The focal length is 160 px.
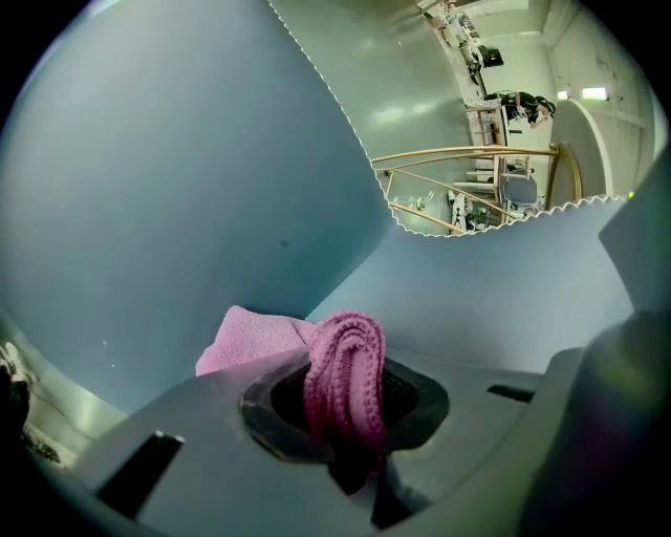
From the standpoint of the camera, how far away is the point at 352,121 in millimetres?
553

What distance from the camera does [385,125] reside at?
0.65 metres

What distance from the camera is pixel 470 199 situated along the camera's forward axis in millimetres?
1209

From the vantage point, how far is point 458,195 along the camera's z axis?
3.745ft

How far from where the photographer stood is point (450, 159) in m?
1.08

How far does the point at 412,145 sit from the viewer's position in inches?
31.29

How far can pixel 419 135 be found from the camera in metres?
0.81

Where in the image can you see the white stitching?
(347, 115)

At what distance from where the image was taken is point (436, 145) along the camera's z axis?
3.092 feet

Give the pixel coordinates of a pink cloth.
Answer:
(341,361)
